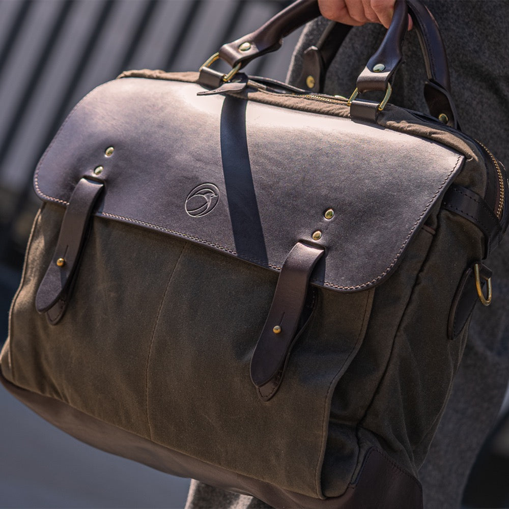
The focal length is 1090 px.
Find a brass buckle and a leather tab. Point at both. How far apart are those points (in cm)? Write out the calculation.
Brass buckle: at (380, 104), depth ≈ 99.7 cm
Leather tab: at (284, 315), depth ≈ 94.6 cm
Gap in the image plane ≈ 21.1 cm
Depth gap = 99.7 − 94.6 = 5.1 cm
Straight-line distance = √(gap in the image plane² + depth gap²) = √(21.1² + 5.1²) = 21.7 cm
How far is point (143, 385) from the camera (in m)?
1.02
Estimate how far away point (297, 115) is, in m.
1.03
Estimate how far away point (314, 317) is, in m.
0.96
